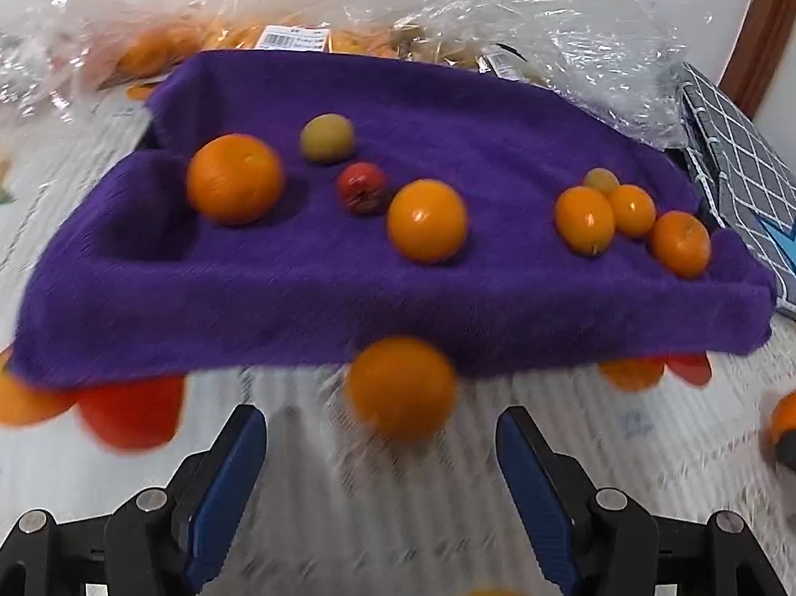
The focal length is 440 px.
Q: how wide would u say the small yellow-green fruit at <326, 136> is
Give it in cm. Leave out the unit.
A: 2.8
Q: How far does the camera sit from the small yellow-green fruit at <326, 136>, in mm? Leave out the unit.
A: 208
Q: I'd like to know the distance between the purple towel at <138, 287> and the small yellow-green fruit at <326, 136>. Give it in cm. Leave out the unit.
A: 13.0
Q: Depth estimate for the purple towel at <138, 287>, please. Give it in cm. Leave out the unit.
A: 11.3
